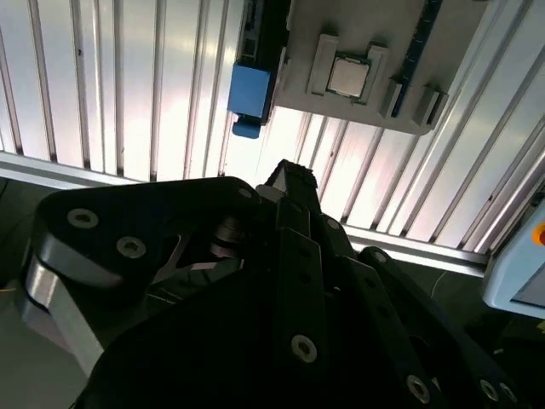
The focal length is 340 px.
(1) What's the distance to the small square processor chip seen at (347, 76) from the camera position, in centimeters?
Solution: 31.9 cm
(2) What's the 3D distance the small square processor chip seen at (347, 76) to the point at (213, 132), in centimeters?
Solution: 15.3 cm
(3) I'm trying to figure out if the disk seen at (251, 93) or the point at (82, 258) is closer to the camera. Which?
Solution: The point at (82, 258)
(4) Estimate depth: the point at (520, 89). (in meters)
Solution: 0.332 m
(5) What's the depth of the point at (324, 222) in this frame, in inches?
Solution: 5.0 in
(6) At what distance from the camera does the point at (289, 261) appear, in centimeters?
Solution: 8.6 cm
